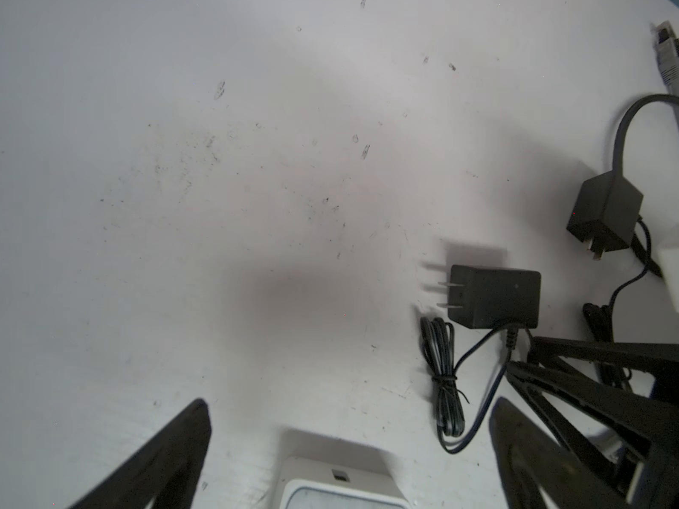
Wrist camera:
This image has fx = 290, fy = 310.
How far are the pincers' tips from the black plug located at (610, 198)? Approximately 249 millimeters
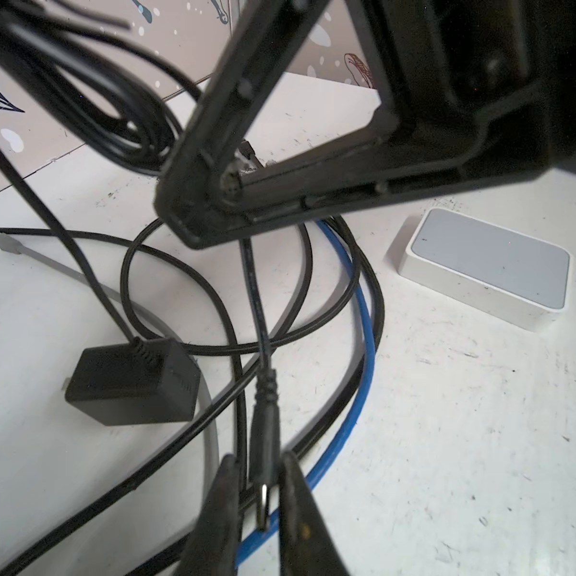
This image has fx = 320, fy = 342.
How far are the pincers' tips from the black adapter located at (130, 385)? Approximately 81 millimeters
